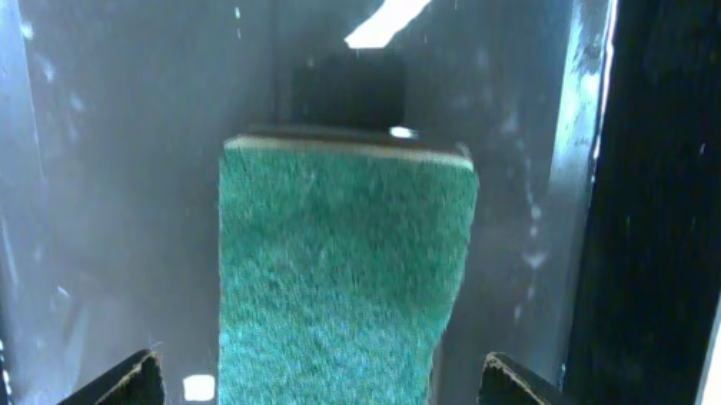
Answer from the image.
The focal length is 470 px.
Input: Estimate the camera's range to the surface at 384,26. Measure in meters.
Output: 0.118 m
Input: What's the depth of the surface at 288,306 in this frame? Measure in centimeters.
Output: 10.4 cm
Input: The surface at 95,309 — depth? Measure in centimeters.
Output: 13.3 cm
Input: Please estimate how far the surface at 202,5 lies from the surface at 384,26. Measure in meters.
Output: 0.047 m
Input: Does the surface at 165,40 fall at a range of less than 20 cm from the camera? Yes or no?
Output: yes
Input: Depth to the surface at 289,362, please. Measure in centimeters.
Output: 10.7 cm
